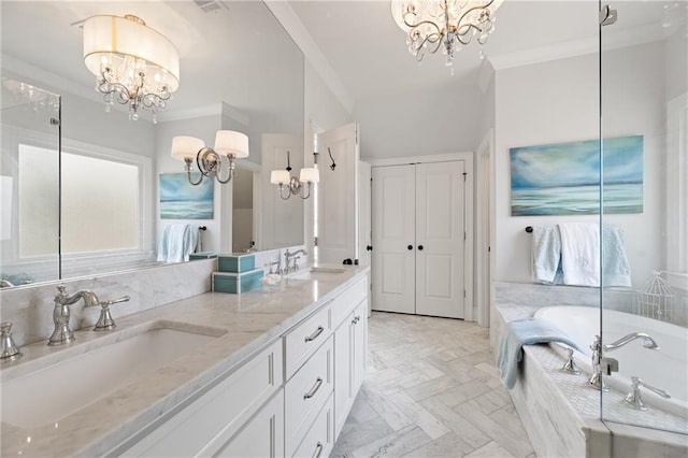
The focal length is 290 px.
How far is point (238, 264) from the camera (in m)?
1.420
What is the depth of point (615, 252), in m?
1.430
